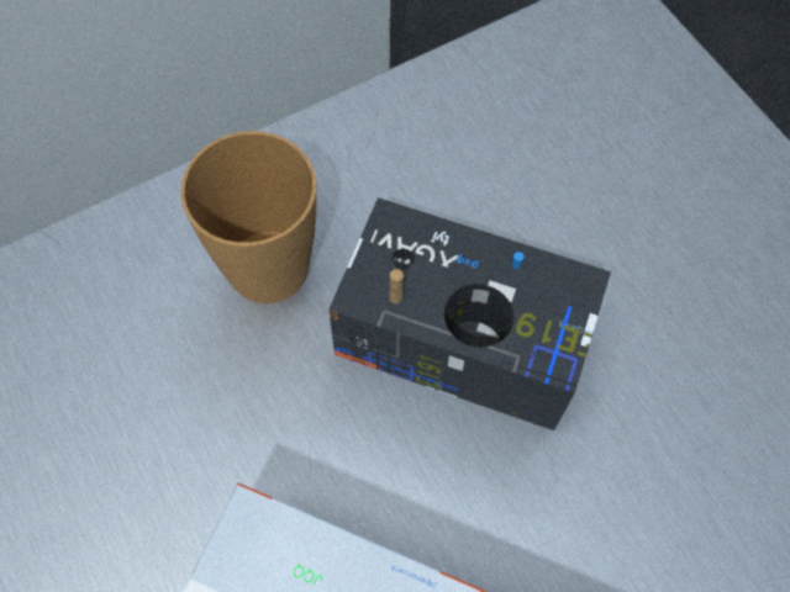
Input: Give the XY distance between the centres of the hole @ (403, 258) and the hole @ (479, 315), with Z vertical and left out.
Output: 1.9 inches
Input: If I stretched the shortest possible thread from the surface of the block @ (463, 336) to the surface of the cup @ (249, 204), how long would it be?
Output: 0.9 inches
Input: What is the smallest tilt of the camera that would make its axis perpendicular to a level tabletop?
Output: 26°
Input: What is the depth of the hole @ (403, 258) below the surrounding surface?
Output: 0.4 inches
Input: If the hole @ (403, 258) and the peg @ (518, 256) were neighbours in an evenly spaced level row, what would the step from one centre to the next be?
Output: 2.2 inches
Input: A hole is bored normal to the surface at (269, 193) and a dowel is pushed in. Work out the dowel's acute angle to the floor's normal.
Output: 82°
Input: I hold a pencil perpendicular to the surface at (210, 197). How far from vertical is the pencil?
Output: 84°
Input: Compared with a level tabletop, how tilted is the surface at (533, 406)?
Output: 90°
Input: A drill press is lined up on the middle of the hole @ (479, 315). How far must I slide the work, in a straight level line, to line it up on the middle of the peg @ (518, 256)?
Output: 1.3 inches
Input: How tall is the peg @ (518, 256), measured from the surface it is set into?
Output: 0.3 inches
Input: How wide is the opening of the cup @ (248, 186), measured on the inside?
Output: 2.4 inches
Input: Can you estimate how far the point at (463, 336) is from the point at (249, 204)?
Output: 5.4 inches
